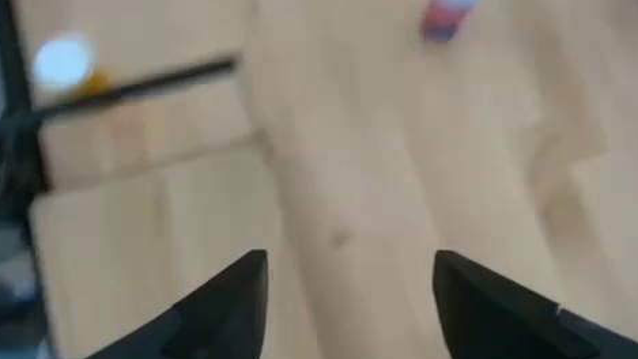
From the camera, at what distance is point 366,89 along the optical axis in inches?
17.04

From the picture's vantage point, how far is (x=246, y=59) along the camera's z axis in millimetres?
440

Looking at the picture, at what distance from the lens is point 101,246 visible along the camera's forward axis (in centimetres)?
34.8

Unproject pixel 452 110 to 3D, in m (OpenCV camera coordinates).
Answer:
(0.129, -0.066, 0.428)

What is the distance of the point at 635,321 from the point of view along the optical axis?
0.381m

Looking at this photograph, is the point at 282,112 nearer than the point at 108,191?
No

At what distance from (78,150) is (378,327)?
326mm

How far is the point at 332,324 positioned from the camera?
38.0cm

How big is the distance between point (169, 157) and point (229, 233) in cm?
11.5

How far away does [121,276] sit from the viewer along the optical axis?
0.343 m

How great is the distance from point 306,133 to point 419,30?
0.157 metres

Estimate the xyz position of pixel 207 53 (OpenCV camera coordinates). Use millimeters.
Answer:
(-112, -125, 441)

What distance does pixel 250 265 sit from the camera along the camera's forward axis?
0.310 feet

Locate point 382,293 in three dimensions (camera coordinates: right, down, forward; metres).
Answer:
(0.057, 0.101, 0.387)

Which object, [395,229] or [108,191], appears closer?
[108,191]

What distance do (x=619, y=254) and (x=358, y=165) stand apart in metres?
0.252

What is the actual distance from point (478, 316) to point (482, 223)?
0.341 m

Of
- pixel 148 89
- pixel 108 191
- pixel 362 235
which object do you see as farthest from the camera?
pixel 362 235

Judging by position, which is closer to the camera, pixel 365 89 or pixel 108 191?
pixel 108 191

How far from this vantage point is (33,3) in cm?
45.5

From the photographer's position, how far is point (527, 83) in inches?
17.10

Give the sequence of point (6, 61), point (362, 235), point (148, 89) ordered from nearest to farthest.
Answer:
point (148, 89) → point (362, 235) → point (6, 61)

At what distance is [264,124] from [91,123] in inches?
6.62
